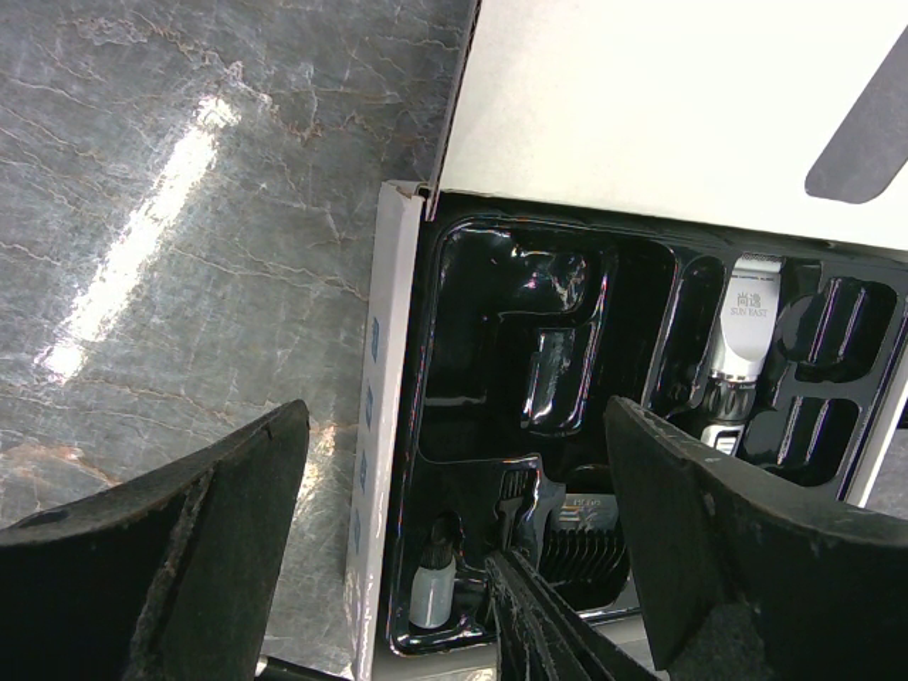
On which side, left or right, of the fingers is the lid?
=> right
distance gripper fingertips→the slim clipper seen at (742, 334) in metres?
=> 0.170
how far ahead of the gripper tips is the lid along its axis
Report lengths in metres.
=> 0.092
